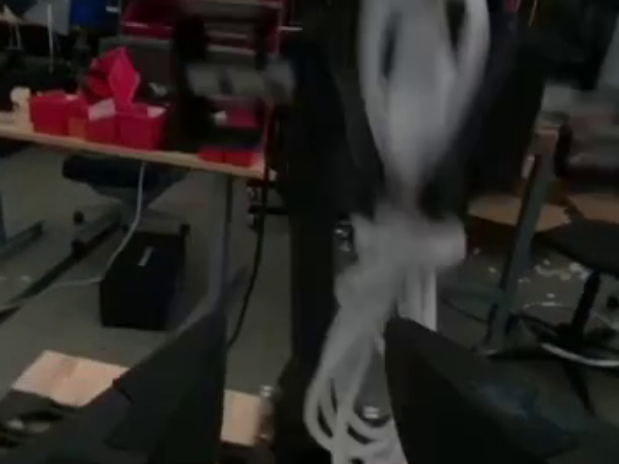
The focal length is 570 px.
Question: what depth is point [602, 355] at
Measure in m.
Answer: It's 2.521 m away.

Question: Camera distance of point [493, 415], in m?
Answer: 0.071 m or so.

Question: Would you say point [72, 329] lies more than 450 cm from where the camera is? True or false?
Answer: False

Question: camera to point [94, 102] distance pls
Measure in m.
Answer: 2.057 m or so.

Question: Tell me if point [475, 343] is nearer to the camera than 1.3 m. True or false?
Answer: False

